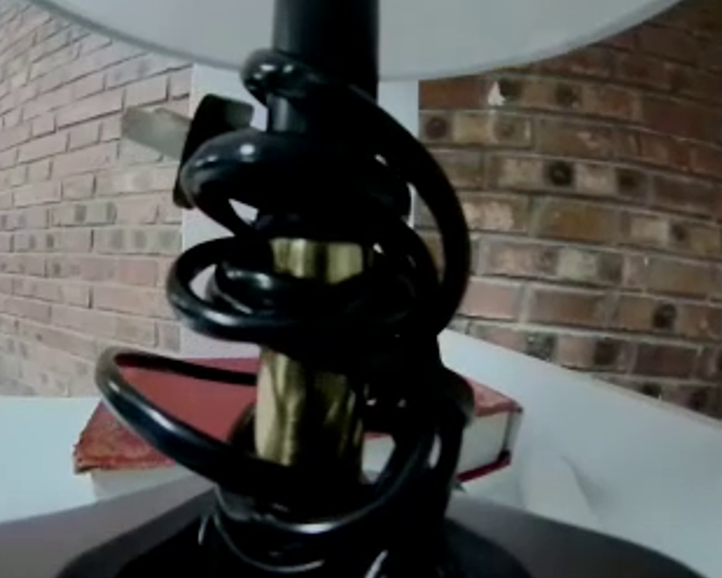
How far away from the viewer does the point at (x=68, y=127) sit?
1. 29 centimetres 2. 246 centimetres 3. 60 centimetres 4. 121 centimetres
3
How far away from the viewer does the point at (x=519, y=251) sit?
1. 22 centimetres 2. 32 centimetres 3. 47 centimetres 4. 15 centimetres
3
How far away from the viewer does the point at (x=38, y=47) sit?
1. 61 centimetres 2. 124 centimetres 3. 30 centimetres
1
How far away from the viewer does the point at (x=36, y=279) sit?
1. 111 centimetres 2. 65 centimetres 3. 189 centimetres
2
